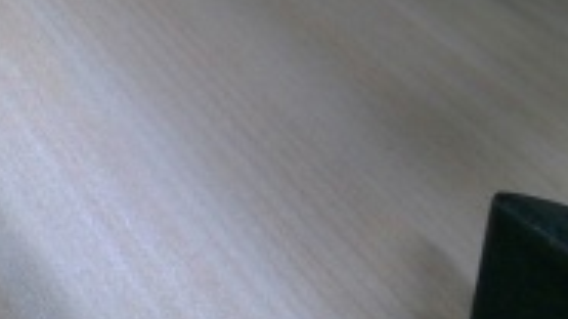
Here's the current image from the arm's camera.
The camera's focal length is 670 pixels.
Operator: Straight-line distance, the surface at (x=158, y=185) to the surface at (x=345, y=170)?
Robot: roughly 0.032m
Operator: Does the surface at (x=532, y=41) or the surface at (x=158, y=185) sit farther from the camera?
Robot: the surface at (x=532, y=41)
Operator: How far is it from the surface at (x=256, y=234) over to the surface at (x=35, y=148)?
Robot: roughly 0.041m
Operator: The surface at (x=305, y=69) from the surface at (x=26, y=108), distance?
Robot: roughly 0.052m
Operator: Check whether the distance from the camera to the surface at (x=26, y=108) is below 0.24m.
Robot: yes
